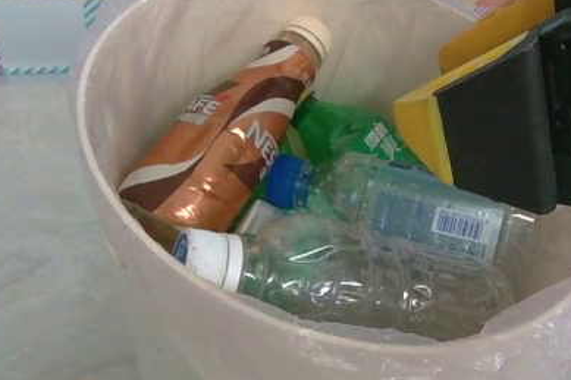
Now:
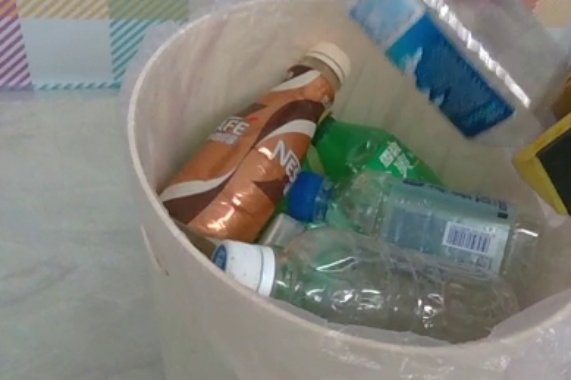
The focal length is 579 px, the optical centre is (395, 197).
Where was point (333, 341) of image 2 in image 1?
[305, 340]
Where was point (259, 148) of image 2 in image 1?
[231, 129]
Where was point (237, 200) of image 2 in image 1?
[207, 185]
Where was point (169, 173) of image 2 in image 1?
[134, 157]
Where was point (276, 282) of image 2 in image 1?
[244, 274]
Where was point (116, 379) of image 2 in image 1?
[91, 377]
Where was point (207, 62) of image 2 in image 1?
[175, 36]
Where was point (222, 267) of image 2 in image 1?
[182, 259]
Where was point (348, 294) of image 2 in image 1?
[326, 286]
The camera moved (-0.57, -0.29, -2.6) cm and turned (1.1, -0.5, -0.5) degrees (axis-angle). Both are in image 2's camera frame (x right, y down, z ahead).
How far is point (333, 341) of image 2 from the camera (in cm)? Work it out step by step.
Same point in image 1: (305, 340)
Lens distortion: small
With the camera's turn undone = (305, 340) rotated by (-1.1, 0.5, 0.5) degrees = (308, 351)
Shift in x = 308 - 333 = -25 px
Pixels from centre = 308 - 395 = -87 px
Depth = (focal length × move right - pixels from centre × move ahead) / shift = (579 × (-0.57) - (-87) × (-2.6)) / (-25) = (-330.03 - 226.2) / (-25) = -556.23 / (-25) = 22.2 cm
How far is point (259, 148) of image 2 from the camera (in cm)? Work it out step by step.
Same point in image 1: (231, 129)
Lens distortion: small
With the camera's turn undone = (231, 129) rotated by (-1.1, 0.5, 0.5) degrees = (237, 139)
Shift in x = 237 - 259 = -22 px
Pixels from centre = 237 - 395 = -158 px
Depth = (focal length × move right - pixels from centre × move ahead) / shift = (579 × (-0.57) - (-158) × (-2.6)) / (-22) = (-330.03 - 410.8) / (-22) = -740.83 / (-22) = 33.7 cm
